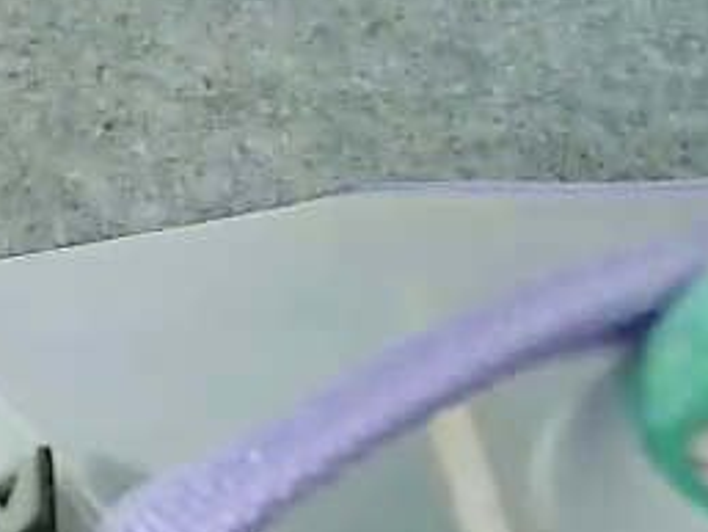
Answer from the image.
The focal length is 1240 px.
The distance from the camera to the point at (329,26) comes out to 34.8 centimeters.
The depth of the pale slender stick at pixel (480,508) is 26.9 centimeters.
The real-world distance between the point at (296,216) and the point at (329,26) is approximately 6.3 centimeters.
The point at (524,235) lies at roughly 31.1 centimeters from the camera.
